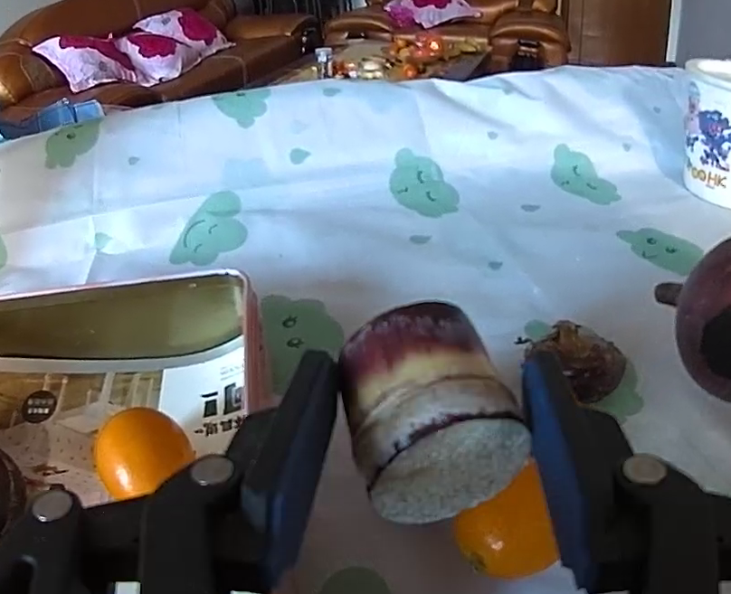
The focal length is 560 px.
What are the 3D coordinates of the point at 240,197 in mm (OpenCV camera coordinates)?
(-84, -64, 357)

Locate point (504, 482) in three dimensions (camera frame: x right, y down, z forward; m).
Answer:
(0.030, 0.043, 0.118)

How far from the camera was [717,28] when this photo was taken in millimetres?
2668

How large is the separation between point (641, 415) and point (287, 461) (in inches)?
6.73

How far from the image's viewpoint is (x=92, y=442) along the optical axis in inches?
8.15

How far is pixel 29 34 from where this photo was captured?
2061 mm

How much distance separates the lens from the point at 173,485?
80mm

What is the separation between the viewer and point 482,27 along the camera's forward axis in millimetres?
3020

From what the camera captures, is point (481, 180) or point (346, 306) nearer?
point (346, 306)

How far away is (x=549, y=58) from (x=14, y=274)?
3.250 meters

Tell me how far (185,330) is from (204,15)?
3.514m

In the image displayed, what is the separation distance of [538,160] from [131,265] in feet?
0.971

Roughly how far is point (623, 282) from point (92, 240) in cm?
32.7

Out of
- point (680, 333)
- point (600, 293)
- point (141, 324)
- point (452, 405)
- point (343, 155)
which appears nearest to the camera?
point (452, 405)

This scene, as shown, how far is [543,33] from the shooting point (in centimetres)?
294.2

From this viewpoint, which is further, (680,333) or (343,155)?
(343,155)

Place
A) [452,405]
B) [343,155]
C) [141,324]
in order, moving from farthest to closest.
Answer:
[343,155], [141,324], [452,405]

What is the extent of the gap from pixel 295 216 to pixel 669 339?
233 millimetres

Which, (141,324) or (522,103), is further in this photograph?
(522,103)

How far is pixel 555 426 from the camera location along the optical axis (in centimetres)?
9.2

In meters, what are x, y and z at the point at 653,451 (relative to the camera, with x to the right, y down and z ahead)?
(0.108, 0.063, 0.187)

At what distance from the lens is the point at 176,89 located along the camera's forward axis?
2.235 meters

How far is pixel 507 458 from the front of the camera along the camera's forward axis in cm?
11.1
